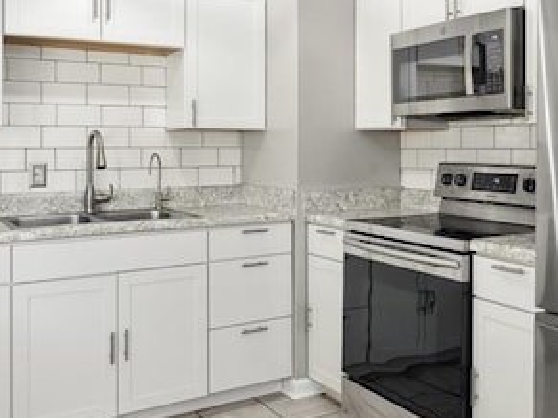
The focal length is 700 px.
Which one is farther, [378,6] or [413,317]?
[378,6]

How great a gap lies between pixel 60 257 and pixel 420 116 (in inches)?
67.9

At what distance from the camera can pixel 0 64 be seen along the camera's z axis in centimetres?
318

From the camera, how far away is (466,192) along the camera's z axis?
10.8ft

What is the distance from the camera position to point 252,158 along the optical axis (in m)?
4.04

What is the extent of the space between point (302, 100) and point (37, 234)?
143cm

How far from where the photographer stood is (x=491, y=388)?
2539mm

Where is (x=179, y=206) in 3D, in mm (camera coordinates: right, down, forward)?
(-554, -22, 3968)

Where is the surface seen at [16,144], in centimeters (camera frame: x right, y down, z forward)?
(-131, -33, 356)

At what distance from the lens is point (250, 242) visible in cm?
355

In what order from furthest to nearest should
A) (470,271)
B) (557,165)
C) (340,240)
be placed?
(340,240)
(470,271)
(557,165)

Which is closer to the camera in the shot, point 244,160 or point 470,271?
point 470,271

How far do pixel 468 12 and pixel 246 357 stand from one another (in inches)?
77.9

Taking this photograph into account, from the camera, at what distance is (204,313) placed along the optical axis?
11.3 ft

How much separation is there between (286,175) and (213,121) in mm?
483

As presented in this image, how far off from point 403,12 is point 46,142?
6.31ft

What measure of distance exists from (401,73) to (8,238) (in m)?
1.90

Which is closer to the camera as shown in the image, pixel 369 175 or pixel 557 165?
pixel 557 165

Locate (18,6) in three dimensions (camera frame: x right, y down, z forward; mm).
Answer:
(-1188, -928, 3208)

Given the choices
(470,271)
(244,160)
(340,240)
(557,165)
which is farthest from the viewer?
(244,160)

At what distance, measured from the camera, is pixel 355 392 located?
3.24 meters

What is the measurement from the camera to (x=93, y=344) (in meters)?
3.19

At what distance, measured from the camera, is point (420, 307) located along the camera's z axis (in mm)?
2812
